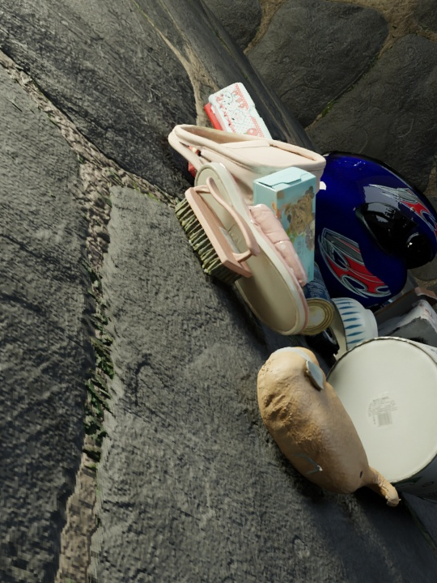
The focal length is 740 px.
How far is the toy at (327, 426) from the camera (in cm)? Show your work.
Edges: (295, 347), (391, 506)
True size across the view: about 20.7 cm
Apparent size = sqrt((391 - 295)^2 + (506 - 347)^2) = 186 px
Depth = focal length * true size / apparent size = 740 * 20.7 / 186 = 82.4 cm
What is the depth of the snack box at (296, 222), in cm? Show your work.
Edges: (309, 172), (309, 280)
True size across the view: about 15.4 cm
Apparent size = 280 - 172 = 108 px
Depth = focal length * true size / apparent size = 740 * 15.4 / 108 = 105.5 cm
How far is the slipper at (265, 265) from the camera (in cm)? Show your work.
Edges: (199, 168), (300, 334)
True size across the view: about 26.2 cm
Apparent size = sqrt((300 - 199)^2 + (334 - 168)^2) = 194 px
Depth = focal length * true size / apparent size = 740 * 26.2 / 194 = 99.9 cm
